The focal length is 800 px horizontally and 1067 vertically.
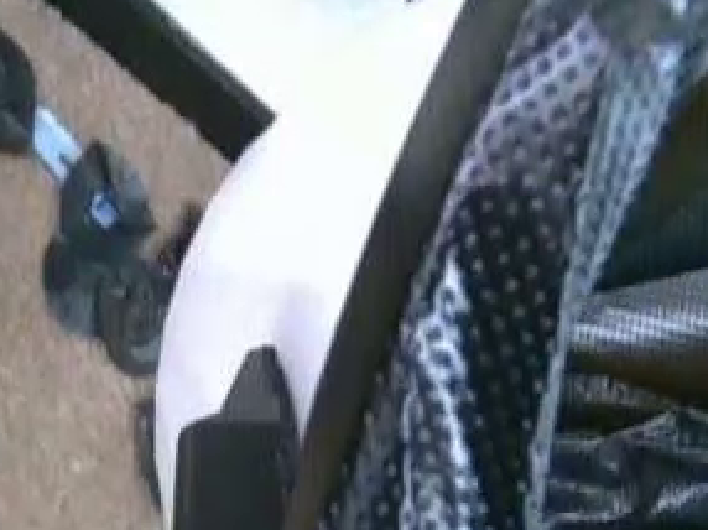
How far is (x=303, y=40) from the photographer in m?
0.535

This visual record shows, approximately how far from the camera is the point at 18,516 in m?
0.444

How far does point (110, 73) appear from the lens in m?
0.559

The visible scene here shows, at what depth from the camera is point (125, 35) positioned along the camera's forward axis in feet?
1.792

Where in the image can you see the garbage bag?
(469, 422)

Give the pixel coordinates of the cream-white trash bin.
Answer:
[271,221]

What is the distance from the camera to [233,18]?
0.526 m
